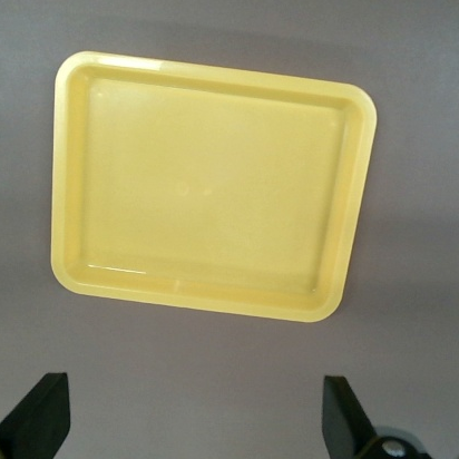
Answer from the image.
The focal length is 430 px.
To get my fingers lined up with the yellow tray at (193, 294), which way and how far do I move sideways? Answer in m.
0.029 m left
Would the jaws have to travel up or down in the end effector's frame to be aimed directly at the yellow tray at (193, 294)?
down
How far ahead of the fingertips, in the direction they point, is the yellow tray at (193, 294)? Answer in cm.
33.2 cm
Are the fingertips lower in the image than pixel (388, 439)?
no
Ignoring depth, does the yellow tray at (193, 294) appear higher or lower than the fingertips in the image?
higher
